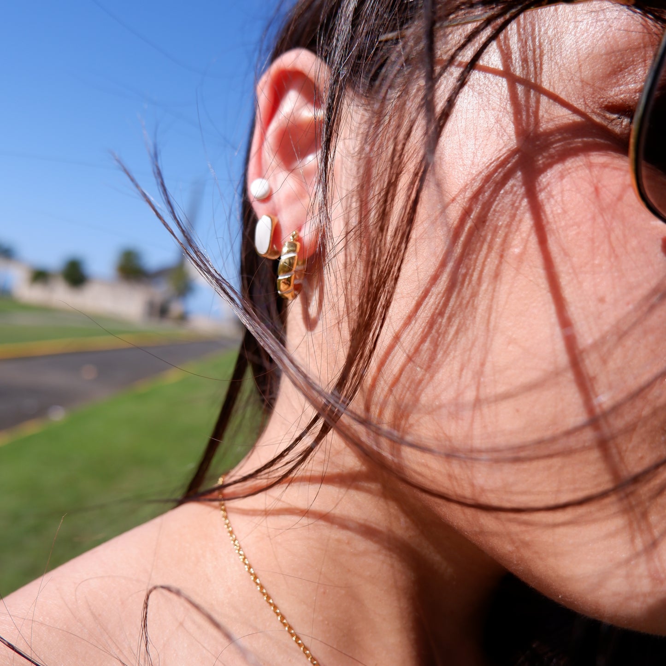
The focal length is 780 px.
[INFO] the white oval stud earring at (266, 237) long side (inches): 0.5
[INFO] the gold textured earring at (290, 269) real width (inches): 0.3
[INFO] max dimension of the gold textured earring at (290, 269) (inches): 0.7
